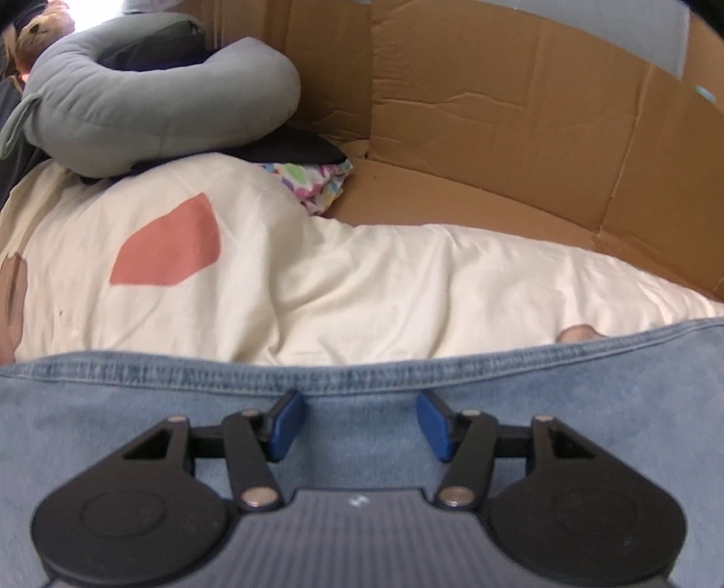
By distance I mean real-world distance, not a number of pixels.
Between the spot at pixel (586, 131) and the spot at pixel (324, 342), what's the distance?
About 29cm apart.

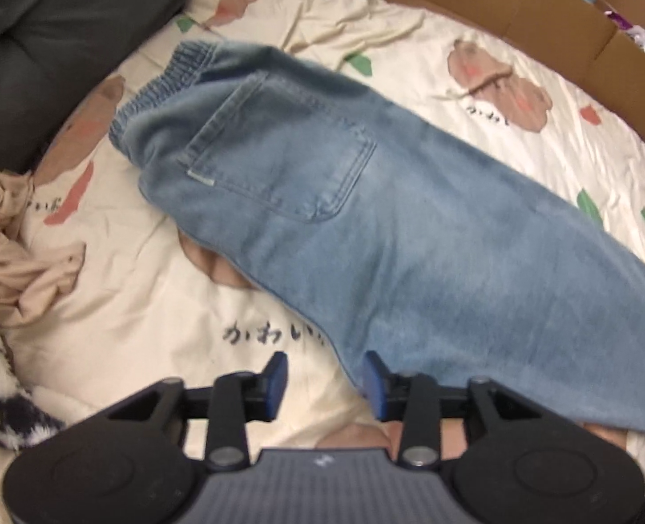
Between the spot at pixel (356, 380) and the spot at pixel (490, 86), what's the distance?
About 50cm apart.

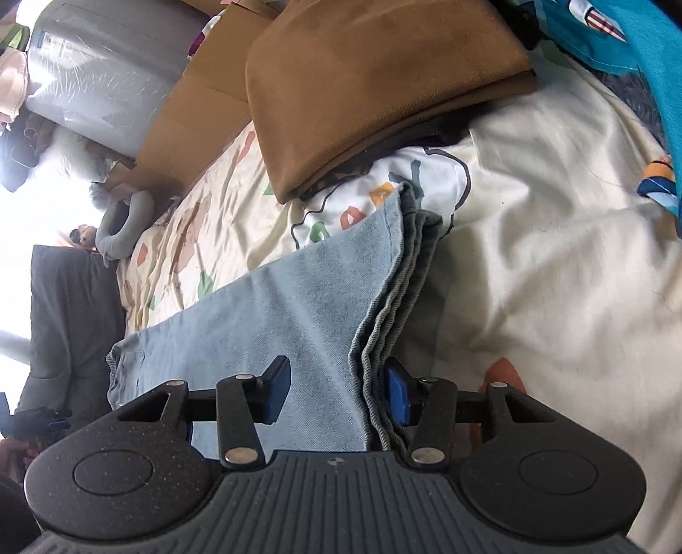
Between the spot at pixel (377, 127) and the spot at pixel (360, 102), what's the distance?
About 3cm apart.

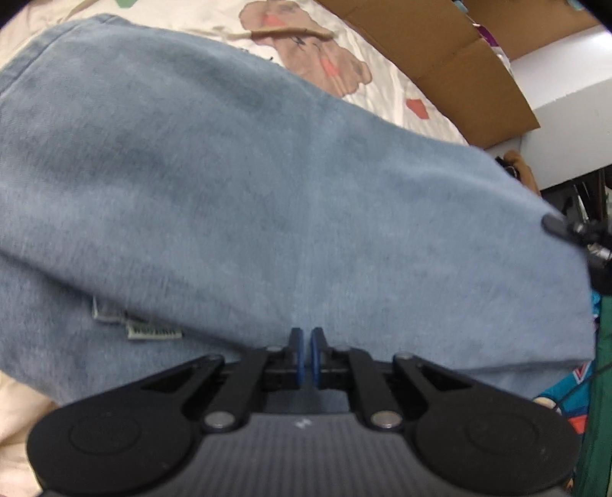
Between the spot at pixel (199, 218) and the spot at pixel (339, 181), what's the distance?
About 12cm apart.

